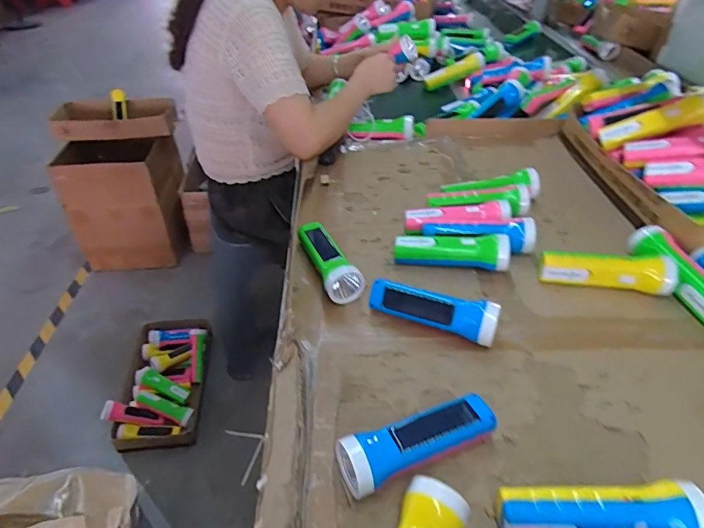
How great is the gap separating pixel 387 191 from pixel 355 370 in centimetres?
40.7

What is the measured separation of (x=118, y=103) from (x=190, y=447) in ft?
3.907

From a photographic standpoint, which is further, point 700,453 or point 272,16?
point 272,16

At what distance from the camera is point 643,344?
57.2 cm

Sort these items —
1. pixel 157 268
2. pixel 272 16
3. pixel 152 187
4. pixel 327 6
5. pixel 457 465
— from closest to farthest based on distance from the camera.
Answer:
pixel 457 465
pixel 272 16
pixel 327 6
pixel 152 187
pixel 157 268

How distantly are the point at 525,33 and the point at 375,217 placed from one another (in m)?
1.066

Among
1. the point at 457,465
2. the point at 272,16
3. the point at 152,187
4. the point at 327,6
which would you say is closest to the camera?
the point at 457,465

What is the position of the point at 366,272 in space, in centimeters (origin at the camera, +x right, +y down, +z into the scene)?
(2.0, 1.3, 67.7)

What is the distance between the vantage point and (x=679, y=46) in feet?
3.827

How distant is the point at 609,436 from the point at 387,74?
0.776 meters

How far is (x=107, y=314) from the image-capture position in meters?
1.505

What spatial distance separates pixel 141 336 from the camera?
139.4 centimetres

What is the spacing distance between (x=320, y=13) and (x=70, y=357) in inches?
51.26

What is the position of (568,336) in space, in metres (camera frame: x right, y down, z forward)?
(0.268, 0.091, 0.579)

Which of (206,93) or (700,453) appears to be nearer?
(700,453)

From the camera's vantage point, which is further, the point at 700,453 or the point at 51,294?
the point at 51,294

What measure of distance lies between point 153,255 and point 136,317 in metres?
0.319

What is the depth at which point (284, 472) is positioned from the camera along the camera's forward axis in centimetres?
43.7

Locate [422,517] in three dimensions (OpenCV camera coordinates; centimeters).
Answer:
(5.9, 21.7, 39.1)

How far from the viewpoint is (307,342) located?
0.577m

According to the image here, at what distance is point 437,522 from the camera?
38.8 cm

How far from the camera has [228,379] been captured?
4.273ft

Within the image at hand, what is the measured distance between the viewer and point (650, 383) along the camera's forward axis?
1.741 ft
